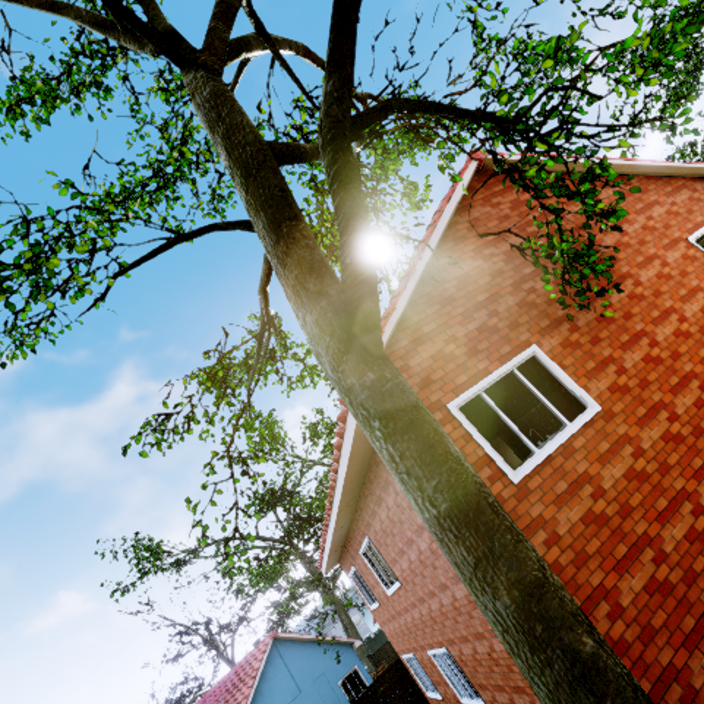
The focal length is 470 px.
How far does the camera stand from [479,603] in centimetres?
335

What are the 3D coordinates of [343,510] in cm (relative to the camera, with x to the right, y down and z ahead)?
(-16, 359, 1080)

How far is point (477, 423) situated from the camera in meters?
6.76

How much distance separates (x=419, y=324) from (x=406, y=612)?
8.72 m

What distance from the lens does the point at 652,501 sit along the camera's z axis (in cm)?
613

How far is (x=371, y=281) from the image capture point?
4.06 meters

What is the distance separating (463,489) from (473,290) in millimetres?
5185

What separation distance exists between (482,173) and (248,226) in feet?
18.3

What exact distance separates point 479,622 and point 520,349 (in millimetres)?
4872

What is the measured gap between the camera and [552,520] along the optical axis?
5893mm

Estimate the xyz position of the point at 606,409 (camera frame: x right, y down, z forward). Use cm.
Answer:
(389, 86, 688)

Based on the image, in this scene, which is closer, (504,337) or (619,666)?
(619,666)

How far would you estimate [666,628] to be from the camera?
17.3 feet

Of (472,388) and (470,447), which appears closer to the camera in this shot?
(470,447)

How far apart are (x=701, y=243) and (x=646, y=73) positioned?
732 centimetres

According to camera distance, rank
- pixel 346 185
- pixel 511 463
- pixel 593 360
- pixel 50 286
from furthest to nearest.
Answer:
1. pixel 511 463
2. pixel 593 360
3. pixel 50 286
4. pixel 346 185

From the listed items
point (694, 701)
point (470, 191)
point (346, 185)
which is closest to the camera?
point (346, 185)

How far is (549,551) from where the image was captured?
568 centimetres

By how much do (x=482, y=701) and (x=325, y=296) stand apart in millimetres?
10753

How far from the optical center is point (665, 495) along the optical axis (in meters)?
6.19

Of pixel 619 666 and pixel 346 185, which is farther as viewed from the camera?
pixel 346 185

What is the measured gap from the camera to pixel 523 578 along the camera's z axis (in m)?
3.19

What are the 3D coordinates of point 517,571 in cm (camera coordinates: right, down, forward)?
(116, 152, 321)
